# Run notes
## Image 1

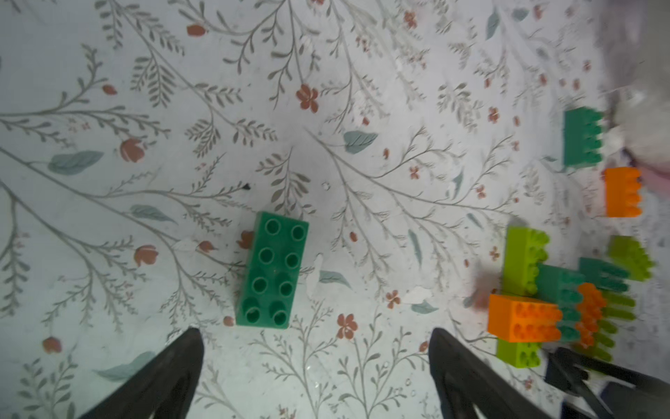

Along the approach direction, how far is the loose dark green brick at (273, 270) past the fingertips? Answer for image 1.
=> 4.4 centimetres forward.
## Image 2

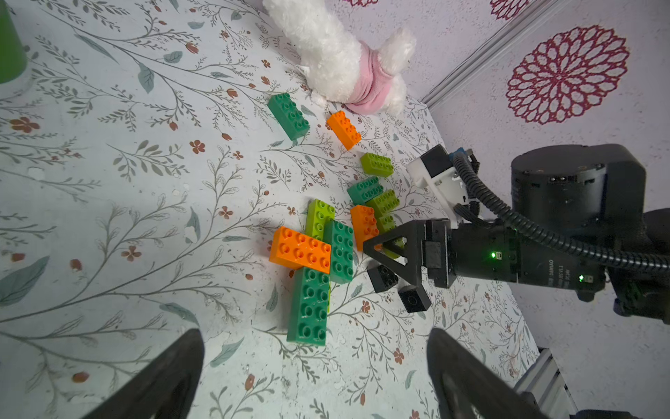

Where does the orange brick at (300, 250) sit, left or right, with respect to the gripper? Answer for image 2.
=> The answer is left.
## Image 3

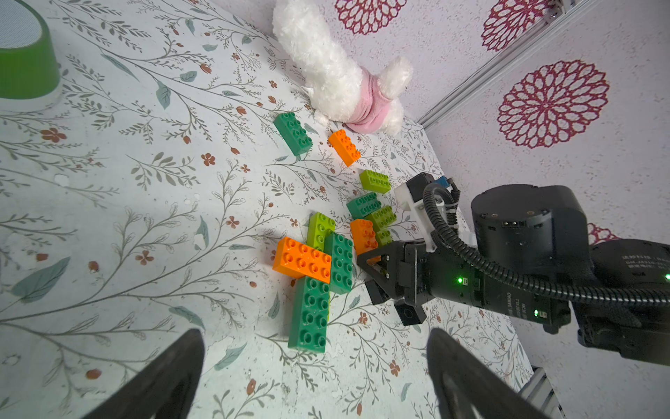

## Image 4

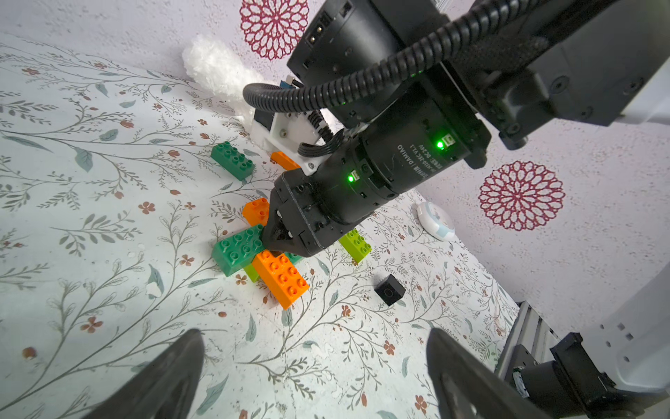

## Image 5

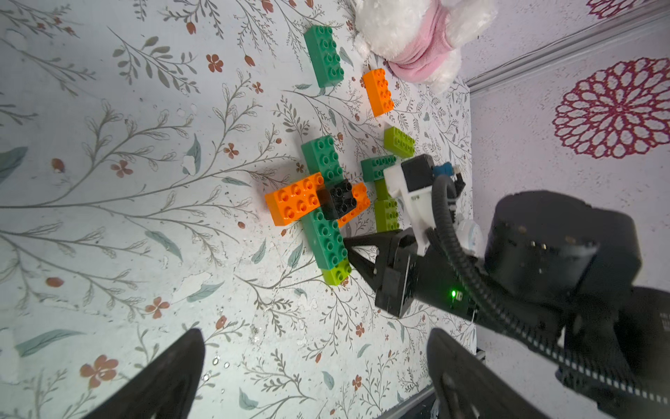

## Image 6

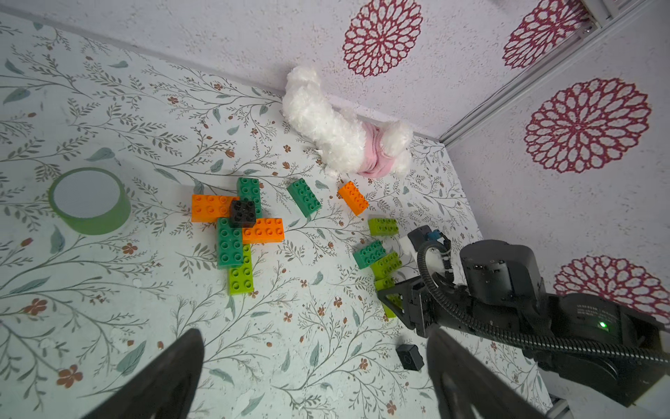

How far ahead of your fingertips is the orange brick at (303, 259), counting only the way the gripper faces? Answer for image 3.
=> About 14.3 centimetres, forward only.
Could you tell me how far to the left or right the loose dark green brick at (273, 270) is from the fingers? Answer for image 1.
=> Something like 2.6 centimetres left.
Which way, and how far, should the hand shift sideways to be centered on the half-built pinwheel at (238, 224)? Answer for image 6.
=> Estimate: 11.1 centimetres left.
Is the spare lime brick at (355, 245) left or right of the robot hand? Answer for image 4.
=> I'd say right.
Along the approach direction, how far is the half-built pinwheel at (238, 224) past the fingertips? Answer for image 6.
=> It's 21.9 centimetres.
